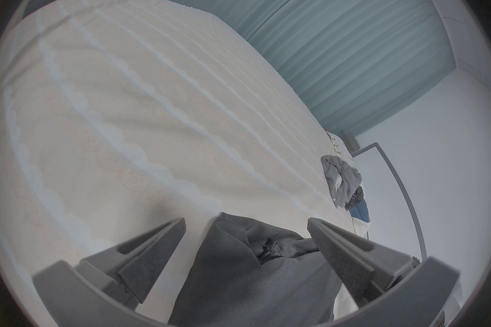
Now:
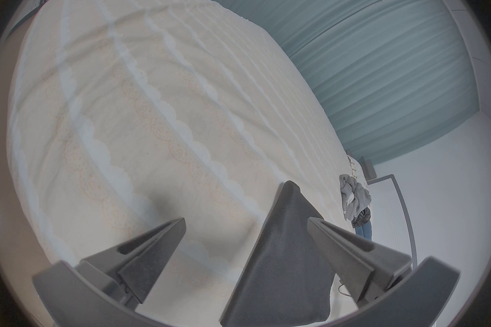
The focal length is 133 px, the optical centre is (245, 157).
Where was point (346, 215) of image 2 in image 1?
[337, 202]
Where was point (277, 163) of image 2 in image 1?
[200, 181]
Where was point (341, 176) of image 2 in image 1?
[323, 159]
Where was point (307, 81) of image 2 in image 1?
[270, 62]
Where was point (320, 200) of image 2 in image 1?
[296, 205]
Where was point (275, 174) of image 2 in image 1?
[193, 203]
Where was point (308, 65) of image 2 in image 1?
[269, 45]
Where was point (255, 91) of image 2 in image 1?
[166, 76]
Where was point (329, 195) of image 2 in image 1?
[310, 190]
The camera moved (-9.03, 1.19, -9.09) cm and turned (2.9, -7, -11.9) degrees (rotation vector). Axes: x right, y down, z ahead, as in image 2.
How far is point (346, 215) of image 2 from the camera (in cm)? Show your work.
Match in image 1: (337, 202)
Lens distortion: too large to triangulate
Depth ≈ 44.7 cm
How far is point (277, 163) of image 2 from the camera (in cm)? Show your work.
Match in image 1: (200, 181)
Lens distortion: small
With the camera's turn undone = (200, 181) rotated by (-2.9, 7, 11.9) degrees = (213, 179)
Parallax in x = 213 − 277 = -64 px
Pixels from centre = 213 − 245 = -32 px
Depth = (focal length × move right − pixels from centre × move ahead) / parallax = (133 × (-9.03) − (-32) × (-9.09)) / (-64) = (-1200.99 − 290.88) / (-64) = -1491.87 / (-64) = 23.3 cm
